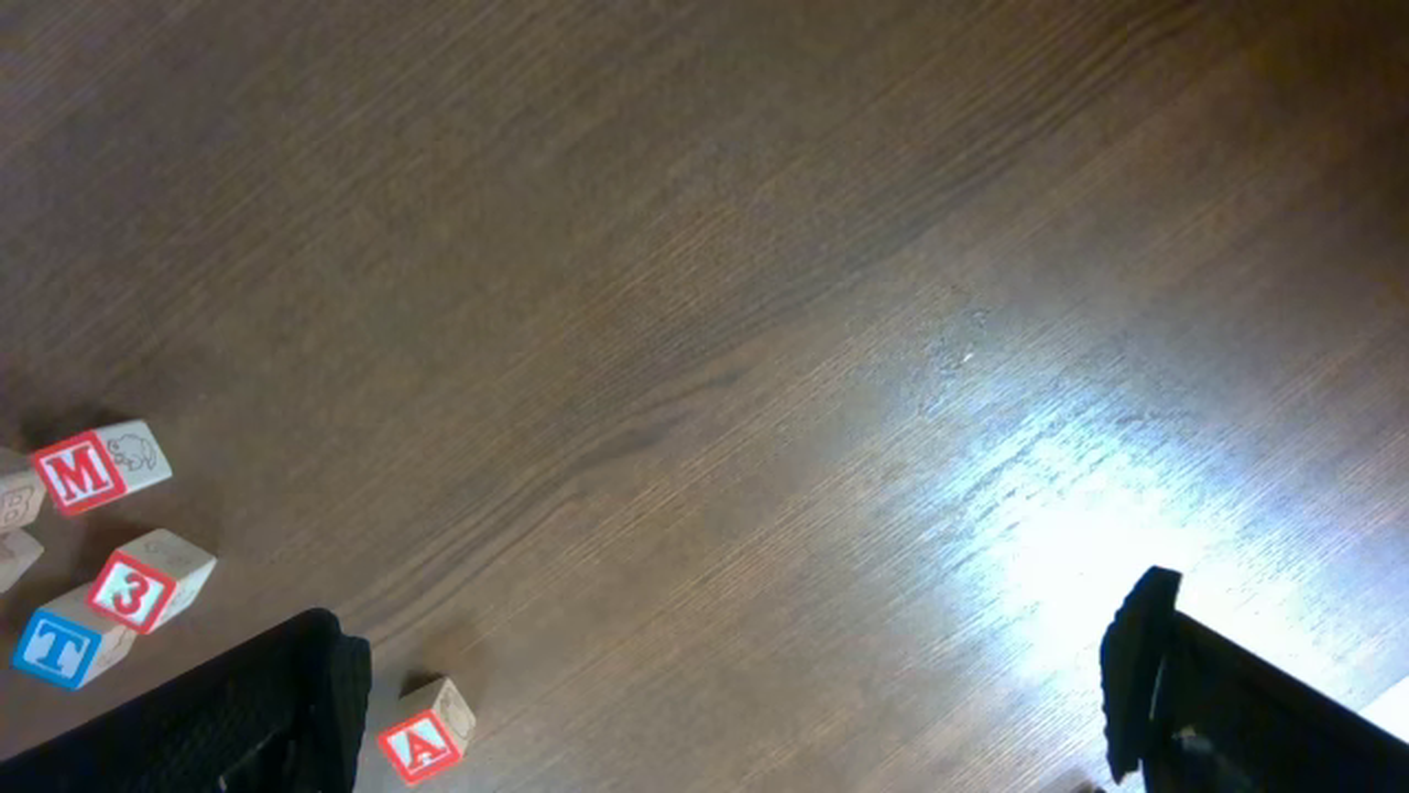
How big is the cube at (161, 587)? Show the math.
Actual span ~ 3.8 cm
Edge pixels: (111, 556), (189, 605)
Span in pixels = sqrt((189 - 111)**2 + (605 - 556)**2) = 92 px
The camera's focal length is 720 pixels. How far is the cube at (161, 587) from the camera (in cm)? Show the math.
Distance from the camera = focal length * actual span / span in pixels = 720 * 3.8 / 92 = 29.7 cm
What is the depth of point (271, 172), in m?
0.321
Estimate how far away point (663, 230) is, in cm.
33.8
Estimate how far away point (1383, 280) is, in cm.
37.1
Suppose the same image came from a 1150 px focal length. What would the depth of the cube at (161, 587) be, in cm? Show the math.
Distance from the camera = focal length * actual span / span in pixels = 1150 * 3.8 / 92 = 47.5 cm
